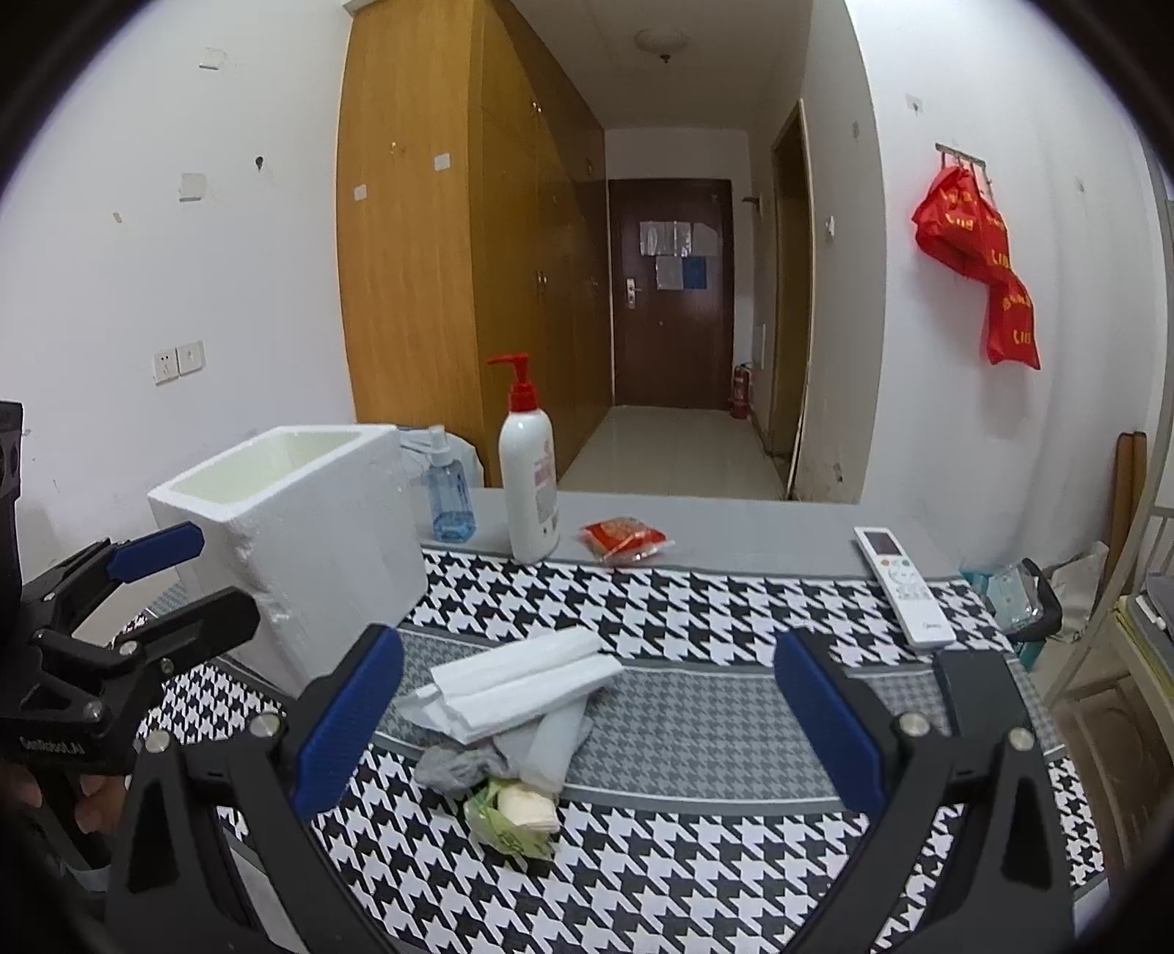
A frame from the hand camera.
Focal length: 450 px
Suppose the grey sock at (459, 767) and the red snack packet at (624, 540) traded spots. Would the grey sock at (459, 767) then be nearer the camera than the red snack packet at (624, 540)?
no

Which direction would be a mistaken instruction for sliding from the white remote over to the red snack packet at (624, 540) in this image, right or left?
right

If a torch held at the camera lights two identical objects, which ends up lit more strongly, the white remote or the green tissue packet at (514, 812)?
the green tissue packet

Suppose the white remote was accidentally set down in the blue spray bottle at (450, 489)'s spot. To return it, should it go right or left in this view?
right

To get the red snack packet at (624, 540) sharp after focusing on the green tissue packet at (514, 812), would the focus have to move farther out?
yes

